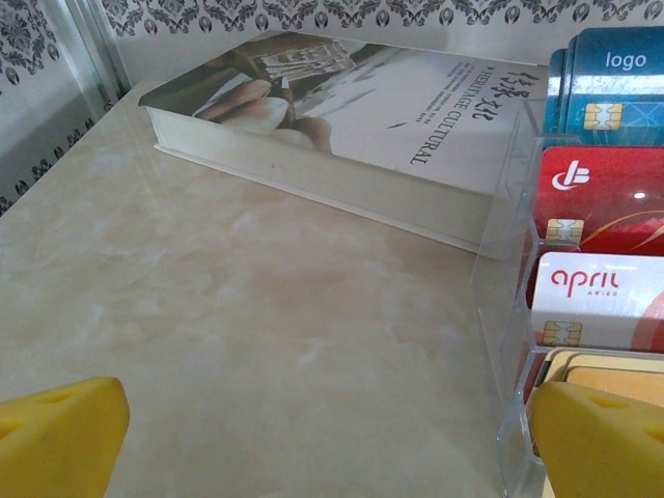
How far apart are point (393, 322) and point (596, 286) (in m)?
0.09

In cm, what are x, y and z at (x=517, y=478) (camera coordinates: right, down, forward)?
(6.8, 8.0, 14.3)

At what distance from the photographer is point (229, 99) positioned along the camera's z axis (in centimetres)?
28.7

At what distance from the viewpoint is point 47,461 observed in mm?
69

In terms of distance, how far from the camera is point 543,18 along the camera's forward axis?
0.37 meters

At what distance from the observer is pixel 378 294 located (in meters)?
0.21

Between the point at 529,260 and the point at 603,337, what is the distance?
3.4 cm

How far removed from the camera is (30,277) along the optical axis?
234mm

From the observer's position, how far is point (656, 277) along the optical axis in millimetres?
121

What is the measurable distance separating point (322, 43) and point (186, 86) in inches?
5.07

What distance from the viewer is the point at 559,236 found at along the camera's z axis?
13.2 cm

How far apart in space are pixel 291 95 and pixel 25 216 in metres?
0.20

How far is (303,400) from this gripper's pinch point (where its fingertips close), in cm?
8.2

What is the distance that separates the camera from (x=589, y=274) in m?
0.12

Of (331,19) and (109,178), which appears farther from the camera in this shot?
(331,19)

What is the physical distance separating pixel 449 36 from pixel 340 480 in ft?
1.30

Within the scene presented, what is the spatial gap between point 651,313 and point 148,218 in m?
0.26

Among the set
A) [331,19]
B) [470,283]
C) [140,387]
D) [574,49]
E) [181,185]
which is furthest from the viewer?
[331,19]

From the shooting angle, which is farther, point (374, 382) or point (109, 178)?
point (109, 178)

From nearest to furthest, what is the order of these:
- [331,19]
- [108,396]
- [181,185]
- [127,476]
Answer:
[108,396] < [127,476] < [181,185] < [331,19]

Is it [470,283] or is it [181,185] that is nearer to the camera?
[470,283]

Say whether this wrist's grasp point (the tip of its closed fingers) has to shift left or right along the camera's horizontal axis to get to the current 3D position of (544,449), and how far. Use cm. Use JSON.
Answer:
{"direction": "right", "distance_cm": 4.8}

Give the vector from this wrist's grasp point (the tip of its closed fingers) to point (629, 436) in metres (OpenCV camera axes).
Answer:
(0.049, -0.004, -0.028)

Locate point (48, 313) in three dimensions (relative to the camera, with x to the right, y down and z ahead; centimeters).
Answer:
(-14.6, 3.2, 21.3)

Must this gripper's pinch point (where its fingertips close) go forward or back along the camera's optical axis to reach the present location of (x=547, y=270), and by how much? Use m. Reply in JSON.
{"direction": "forward", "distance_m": 0.032}

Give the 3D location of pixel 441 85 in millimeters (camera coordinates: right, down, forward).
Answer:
(81, -116, 282)

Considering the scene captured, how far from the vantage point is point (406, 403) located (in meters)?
0.17
